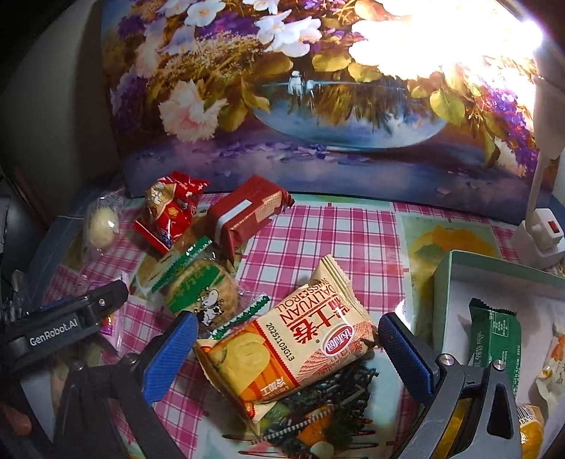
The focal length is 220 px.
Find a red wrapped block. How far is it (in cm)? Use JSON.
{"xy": [247, 212], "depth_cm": 17.0}
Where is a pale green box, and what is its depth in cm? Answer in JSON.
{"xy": [459, 268], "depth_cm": 12.2}
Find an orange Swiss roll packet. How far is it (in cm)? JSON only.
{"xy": [286, 339], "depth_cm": 9.8}
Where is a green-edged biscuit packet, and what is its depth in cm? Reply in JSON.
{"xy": [201, 290], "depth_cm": 13.8}
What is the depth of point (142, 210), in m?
0.249
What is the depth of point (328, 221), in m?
0.187
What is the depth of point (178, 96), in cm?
16.5
